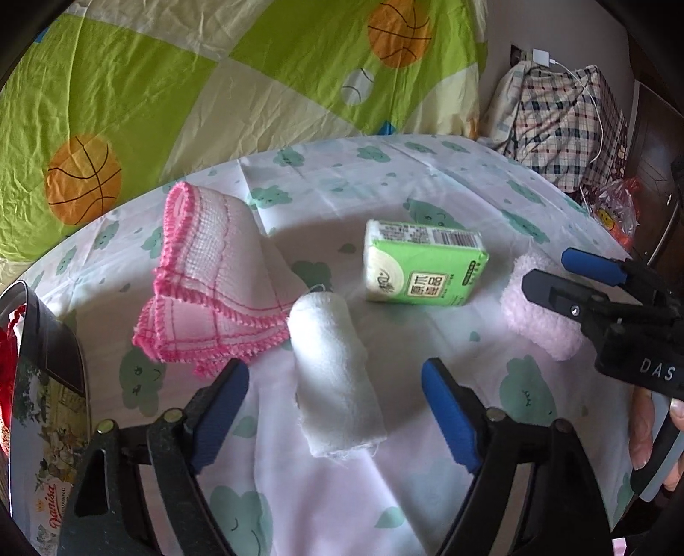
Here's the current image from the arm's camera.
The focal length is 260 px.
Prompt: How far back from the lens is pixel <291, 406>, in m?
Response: Maybe 0.124 metres.

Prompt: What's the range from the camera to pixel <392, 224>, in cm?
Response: 13.8 centimetres.

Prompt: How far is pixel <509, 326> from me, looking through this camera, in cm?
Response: Around 14.7 centimetres.

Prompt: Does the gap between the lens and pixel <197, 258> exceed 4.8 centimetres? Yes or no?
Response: Yes

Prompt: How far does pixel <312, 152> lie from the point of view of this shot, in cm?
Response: 35.0 centimetres from the camera.

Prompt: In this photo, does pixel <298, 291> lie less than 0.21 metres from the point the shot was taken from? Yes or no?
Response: Yes

